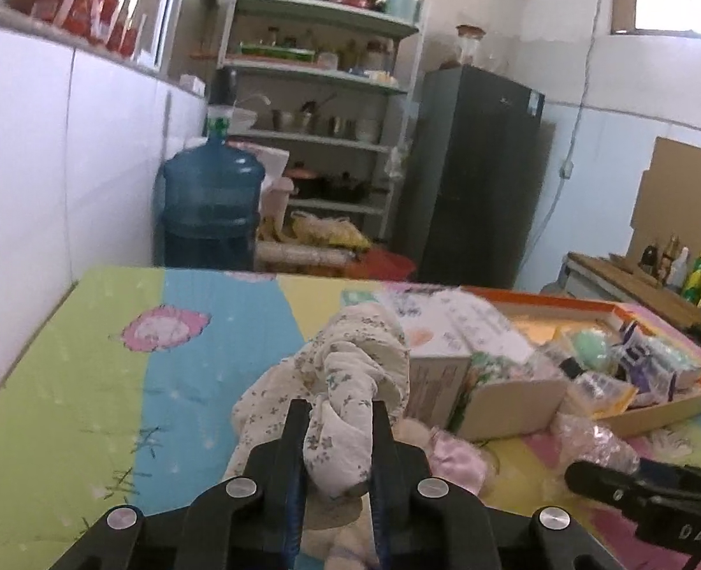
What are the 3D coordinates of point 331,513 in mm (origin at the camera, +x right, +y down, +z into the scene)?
(-5, 61, 93)

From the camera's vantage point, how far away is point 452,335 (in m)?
0.242

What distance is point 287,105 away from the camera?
206.3 cm

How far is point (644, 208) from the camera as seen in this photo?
4.767ft

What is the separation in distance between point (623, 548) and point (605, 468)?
77mm

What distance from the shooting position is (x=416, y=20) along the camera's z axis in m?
1.750

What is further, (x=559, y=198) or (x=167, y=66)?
(x=559, y=198)

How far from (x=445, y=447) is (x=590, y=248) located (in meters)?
2.059

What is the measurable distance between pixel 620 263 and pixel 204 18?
2.412 meters

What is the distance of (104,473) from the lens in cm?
16.7

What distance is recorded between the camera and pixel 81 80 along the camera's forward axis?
324 millimetres

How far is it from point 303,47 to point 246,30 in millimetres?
344

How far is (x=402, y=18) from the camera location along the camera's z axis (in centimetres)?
174.0

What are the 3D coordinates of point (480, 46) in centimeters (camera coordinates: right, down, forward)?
(82.7, -152.8, 208.5)

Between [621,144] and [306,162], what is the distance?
1.750 metres

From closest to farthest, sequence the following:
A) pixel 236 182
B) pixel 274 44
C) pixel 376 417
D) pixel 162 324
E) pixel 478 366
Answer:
pixel 376 417
pixel 478 366
pixel 162 324
pixel 236 182
pixel 274 44

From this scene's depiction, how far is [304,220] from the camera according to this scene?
4.977 feet

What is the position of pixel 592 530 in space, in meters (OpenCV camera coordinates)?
(0.154, 0.149, 0.175)

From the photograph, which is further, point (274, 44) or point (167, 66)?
point (274, 44)

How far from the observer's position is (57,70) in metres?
0.262

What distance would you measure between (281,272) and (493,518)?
1.029 m

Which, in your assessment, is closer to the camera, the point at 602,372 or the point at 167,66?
the point at 602,372

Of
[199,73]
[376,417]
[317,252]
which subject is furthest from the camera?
[199,73]
